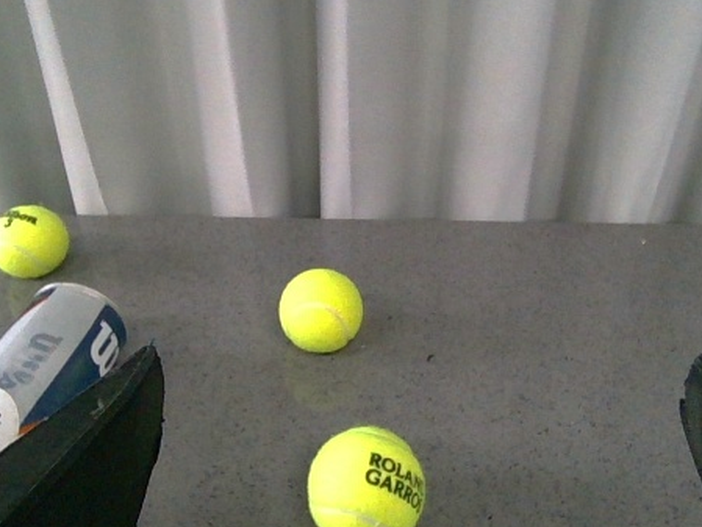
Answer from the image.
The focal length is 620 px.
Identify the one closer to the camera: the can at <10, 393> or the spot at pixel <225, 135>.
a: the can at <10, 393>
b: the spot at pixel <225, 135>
a: the can at <10, 393>

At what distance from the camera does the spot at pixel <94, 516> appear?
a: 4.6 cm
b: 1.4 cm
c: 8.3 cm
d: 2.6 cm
c: 8.3 cm

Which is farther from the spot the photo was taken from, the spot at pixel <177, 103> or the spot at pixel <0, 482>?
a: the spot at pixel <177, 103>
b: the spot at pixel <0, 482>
a: the spot at pixel <177, 103>

